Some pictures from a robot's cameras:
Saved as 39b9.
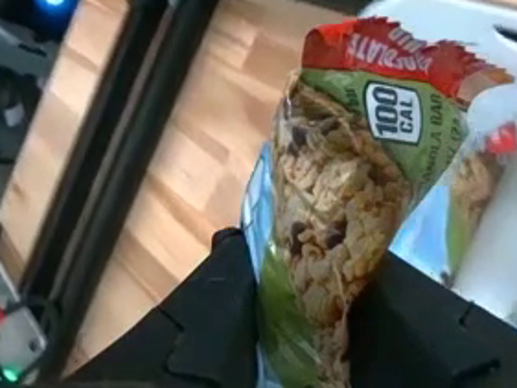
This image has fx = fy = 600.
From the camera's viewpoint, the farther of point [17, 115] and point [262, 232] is point [17, 115].
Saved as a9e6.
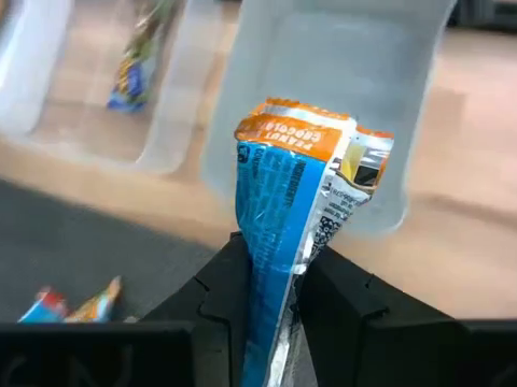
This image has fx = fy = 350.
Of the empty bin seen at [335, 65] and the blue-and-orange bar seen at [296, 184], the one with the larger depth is the empty bin.
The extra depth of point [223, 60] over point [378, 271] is 4 cm.
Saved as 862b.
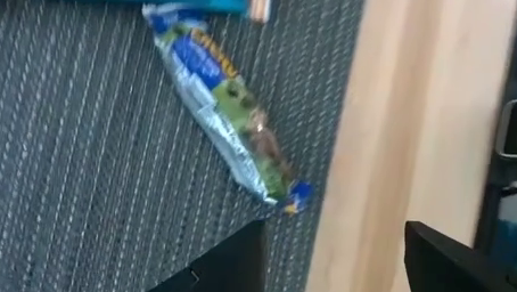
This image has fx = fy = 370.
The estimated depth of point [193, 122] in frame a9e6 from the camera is 33 cm.
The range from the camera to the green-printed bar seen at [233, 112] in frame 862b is 21 cm.
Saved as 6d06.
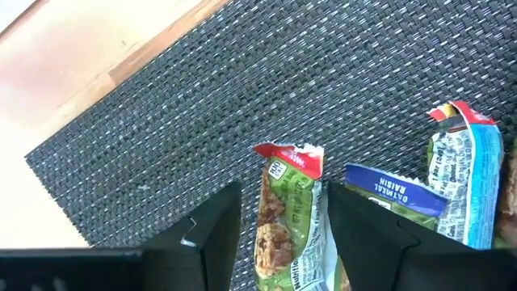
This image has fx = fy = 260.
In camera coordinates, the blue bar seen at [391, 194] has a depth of 11 cm.
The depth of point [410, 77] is 12 cm.
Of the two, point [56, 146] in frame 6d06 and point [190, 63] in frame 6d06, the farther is point [56, 146] in frame 6d06.
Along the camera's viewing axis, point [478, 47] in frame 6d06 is 11 cm out.
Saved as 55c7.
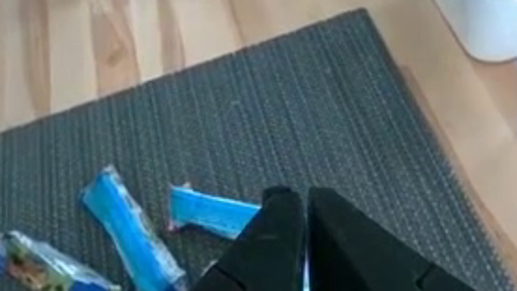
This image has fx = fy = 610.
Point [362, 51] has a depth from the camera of 51 cm.
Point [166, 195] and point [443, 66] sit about 24 cm from each other.
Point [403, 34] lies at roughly 51 cm from the camera.
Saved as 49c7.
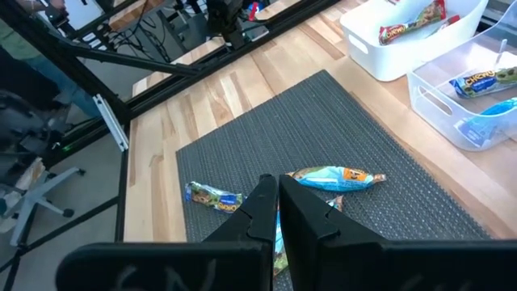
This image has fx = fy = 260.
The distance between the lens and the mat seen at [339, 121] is 45 cm.
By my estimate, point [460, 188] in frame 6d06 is 10 cm from the camera.
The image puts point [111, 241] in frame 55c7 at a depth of 46 cm.
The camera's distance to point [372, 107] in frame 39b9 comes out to 9 cm.
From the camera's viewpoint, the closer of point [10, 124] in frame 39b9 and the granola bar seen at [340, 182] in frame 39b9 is the granola bar seen at [340, 182] in frame 39b9.
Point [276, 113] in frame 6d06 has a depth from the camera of 13 cm.
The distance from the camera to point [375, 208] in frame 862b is 24 cm.
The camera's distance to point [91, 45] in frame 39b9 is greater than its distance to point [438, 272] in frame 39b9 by 26 cm.
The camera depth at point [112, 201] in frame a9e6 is 34 cm.
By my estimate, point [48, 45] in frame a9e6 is 35 cm from the camera.
